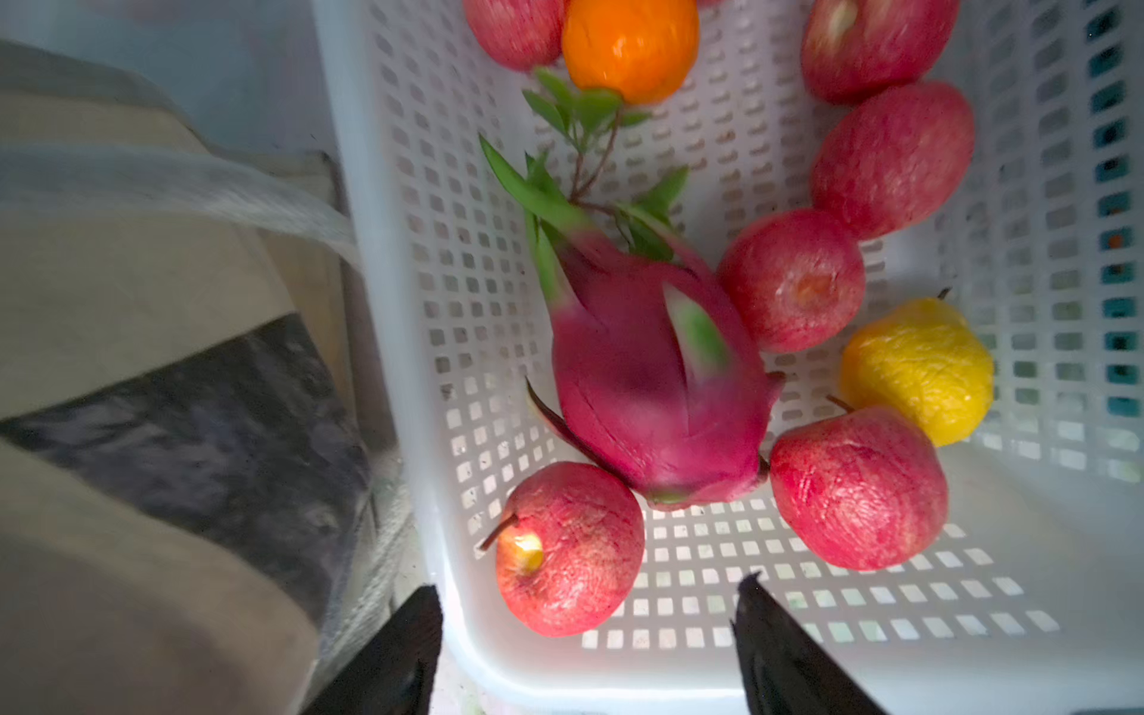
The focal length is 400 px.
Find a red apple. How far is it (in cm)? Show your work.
Location: (569, 552)
Edge pixels: (502, 510), (632, 588)
Size in the image = sqrt((632 - 502)^2 + (588 - 510)^2) = 152 px
True size ≈ 5.6 cm
Distance = focal length * true size / size in the image = 400 * 5.6 / 152 = 14.7 cm
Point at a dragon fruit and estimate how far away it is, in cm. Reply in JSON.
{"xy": [656, 383], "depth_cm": 14.4}
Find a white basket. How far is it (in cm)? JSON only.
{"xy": [383, 310], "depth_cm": 14.5}
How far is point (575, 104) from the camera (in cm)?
19.3
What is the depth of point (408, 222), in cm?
15.2
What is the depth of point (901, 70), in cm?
15.8
